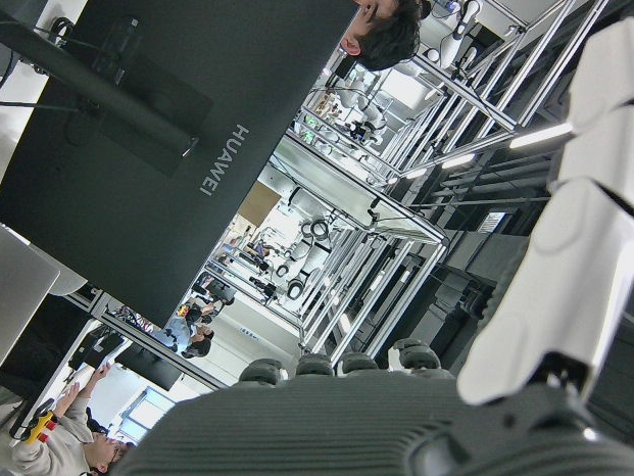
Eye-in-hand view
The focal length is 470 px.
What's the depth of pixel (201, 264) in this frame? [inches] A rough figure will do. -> 27 inches.
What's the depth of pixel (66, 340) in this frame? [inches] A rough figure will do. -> 83 inches.
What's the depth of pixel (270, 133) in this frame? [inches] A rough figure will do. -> 25 inches.
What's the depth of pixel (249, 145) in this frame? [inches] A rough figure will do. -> 26 inches.
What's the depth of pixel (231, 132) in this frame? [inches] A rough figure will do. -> 25 inches.
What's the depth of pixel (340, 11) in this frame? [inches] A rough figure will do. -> 24 inches.
